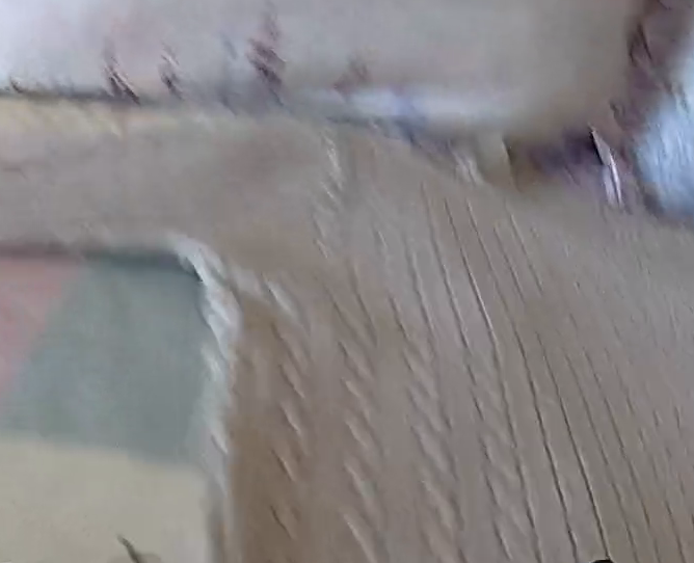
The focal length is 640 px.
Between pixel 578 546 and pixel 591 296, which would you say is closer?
pixel 578 546

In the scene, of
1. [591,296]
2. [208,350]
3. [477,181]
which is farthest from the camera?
[477,181]

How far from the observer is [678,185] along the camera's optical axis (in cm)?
45.6

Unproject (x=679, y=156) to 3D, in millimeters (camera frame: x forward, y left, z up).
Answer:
(449, -260, 108)

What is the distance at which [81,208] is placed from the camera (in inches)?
11.42

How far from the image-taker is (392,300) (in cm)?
27.9

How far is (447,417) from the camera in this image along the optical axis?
227 mm

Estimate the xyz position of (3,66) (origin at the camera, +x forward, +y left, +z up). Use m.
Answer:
(0.386, 0.235, 0.162)

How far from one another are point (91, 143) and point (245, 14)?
4.80 inches

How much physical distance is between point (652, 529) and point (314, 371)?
0.464 ft

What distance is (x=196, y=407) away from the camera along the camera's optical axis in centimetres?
21.3

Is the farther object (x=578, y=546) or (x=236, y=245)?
(x=236, y=245)

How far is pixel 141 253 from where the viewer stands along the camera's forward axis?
0.888ft

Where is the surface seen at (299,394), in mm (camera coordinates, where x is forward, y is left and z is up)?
(217, 16, -39)

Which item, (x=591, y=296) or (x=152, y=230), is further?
(x=591, y=296)

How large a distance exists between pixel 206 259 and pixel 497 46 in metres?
0.25

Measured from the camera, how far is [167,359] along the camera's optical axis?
22.9 cm

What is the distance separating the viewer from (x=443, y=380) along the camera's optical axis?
243 mm

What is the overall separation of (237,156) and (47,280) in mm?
142

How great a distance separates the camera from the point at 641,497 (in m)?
0.22

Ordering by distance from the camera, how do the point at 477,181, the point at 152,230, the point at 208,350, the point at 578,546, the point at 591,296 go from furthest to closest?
the point at 477,181 > the point at 591,296 > the point at 152,230 > the point at 208,350 > the point at 578,546

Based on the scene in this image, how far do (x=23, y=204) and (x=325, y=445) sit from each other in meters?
0.20

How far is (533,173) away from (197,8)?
10.11 inches
